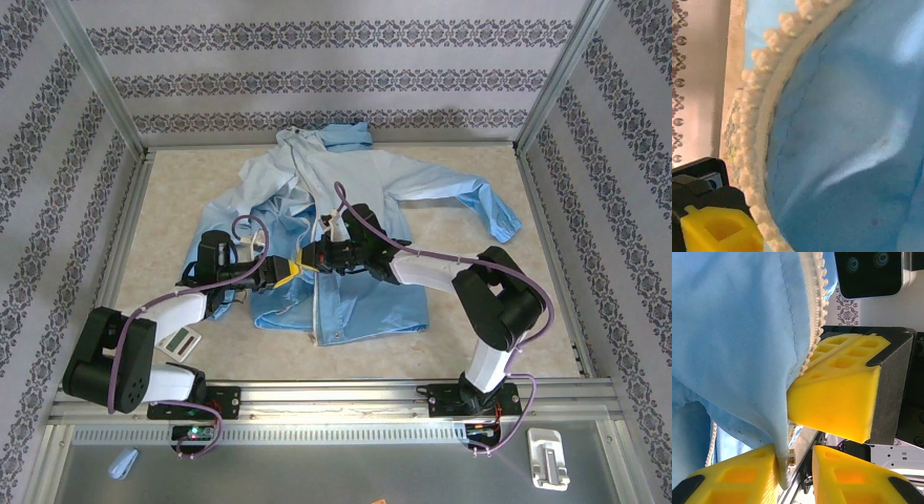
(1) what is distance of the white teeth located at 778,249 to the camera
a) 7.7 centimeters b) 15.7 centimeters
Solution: a)
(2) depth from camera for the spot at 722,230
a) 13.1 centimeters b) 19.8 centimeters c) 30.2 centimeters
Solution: a)
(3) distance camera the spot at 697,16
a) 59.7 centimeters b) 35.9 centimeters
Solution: a)
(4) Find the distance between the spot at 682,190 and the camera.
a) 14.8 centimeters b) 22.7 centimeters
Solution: a)
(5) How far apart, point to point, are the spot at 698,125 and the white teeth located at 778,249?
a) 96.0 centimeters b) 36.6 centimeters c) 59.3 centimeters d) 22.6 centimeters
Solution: c)
